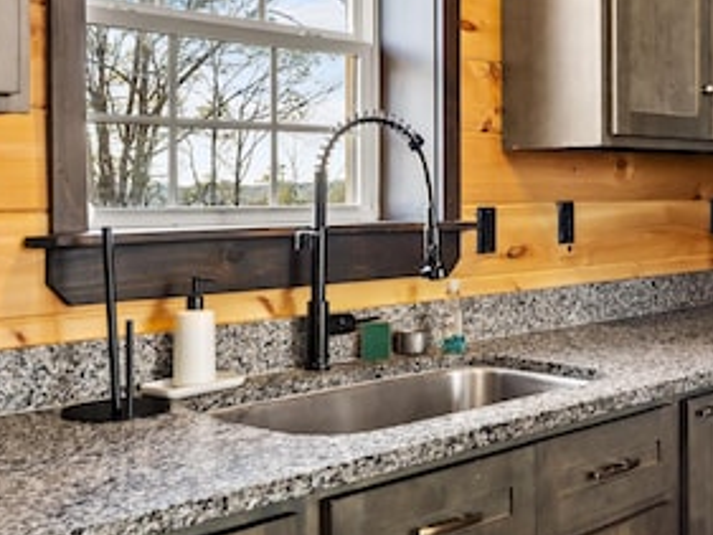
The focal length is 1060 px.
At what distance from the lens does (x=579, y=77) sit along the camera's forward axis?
8.26ft

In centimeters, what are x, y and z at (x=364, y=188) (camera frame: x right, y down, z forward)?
(2, -19, 256)

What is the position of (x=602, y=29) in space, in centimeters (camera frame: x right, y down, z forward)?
(59, -57, 247)

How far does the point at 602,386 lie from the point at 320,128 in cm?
92

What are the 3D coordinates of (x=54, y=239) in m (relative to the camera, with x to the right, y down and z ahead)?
(-0.51, -0.05, 1.85)

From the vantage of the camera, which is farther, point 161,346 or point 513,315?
point 513,315

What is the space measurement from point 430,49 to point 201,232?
78 cm

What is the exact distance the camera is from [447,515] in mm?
1629

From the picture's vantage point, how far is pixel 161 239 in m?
2.00

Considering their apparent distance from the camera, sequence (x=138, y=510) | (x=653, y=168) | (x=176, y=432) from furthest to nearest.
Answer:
(x=653, y=168) → (x=176, y=432) → (x=138, y=510)

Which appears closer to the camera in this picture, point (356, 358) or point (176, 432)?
point (176, 432)

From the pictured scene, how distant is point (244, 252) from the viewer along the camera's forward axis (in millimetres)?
2132

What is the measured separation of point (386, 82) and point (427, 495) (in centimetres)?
126

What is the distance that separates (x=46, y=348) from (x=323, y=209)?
580mm

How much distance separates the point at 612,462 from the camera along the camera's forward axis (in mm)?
1937

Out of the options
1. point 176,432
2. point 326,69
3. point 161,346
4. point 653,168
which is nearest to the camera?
point 176,432

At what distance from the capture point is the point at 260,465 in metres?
1.45

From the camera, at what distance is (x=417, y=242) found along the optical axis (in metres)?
2.45

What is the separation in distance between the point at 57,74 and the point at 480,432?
938mm

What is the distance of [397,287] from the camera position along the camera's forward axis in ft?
8.05

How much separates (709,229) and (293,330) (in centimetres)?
174

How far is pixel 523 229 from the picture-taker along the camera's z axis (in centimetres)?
275
